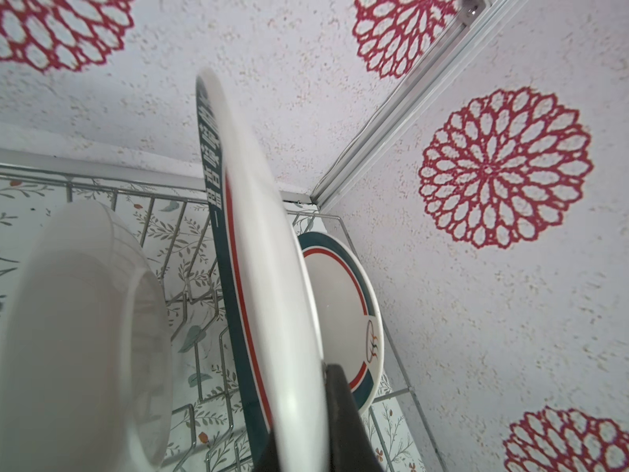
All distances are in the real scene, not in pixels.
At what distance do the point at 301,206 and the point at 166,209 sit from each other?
0.792ft

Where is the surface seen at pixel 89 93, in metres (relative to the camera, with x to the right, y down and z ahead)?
(-0.255, -0.151, 0.299)

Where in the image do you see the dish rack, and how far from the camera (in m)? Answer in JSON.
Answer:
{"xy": [78, 187], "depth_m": 0.323}

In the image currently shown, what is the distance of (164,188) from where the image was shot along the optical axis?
39.5cm

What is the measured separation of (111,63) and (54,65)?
1.96 inches

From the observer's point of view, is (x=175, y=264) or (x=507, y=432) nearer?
(x=175, y=264)

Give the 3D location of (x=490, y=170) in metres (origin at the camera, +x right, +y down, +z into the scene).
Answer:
(0.254, -0.089, 0.376)

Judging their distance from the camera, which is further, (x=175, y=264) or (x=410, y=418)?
(x=410, y=418)

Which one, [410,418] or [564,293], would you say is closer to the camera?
[564,293]

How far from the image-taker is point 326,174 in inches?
22.54

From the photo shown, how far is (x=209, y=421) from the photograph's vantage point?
0.27 m

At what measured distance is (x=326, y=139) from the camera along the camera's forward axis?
487 mm

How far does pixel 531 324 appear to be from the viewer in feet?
1.12

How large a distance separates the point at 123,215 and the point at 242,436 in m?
0.28

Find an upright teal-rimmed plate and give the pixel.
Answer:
[267, 253]

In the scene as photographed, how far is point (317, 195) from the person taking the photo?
60.0 cm

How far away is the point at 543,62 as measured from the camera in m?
0.33

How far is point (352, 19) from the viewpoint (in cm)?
33.0

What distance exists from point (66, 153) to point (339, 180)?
1.406ft
